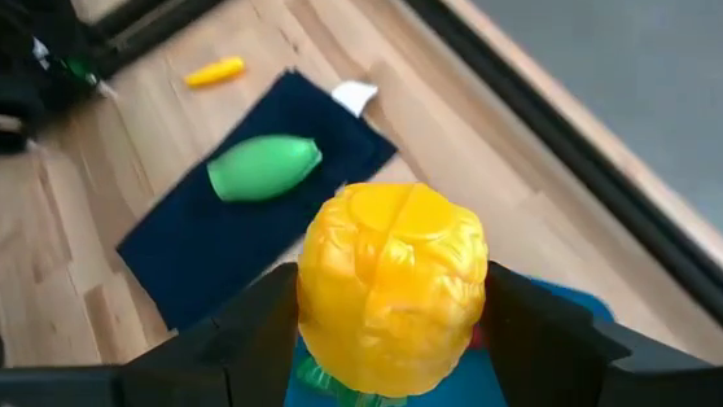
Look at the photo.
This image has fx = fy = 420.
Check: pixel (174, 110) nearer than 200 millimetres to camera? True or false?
false
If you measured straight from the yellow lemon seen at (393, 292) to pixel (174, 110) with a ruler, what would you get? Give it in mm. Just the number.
417
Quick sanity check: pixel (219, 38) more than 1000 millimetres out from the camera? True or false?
false
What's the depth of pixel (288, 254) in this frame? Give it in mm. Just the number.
349
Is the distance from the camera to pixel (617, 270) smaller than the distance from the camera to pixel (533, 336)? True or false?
false
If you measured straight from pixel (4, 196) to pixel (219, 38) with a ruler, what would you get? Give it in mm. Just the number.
288
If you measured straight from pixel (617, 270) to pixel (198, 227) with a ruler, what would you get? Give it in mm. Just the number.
326
